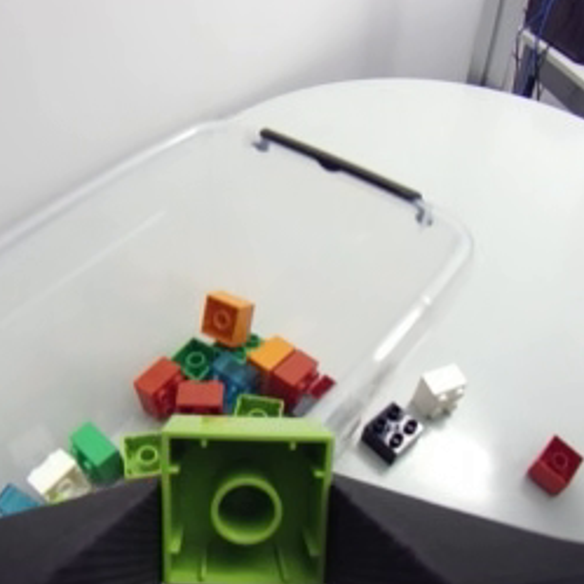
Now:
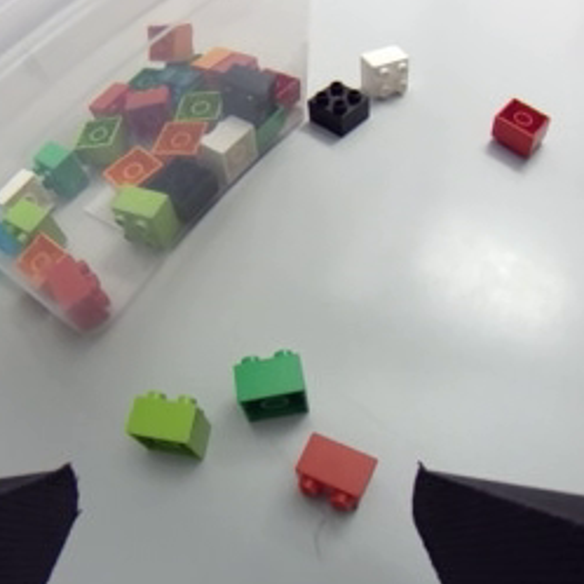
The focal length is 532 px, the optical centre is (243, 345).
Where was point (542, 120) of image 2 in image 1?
[577, 461]
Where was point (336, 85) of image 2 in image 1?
[394, 409]
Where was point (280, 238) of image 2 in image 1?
hidden
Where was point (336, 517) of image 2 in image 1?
out of view
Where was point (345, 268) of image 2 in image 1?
out of view
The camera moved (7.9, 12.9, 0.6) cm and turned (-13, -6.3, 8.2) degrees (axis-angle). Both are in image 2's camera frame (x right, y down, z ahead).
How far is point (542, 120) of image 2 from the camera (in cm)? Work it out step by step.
Same point in image 1: (577, 461)
Lens distortion: too large to triangulate
Depth by eye ≈ 30.2 cm
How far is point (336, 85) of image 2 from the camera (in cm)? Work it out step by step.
Same point in image 1: (394, 409)
Lens distortion: too large to triangulate
Depth by eye ≈ 34.5 cm
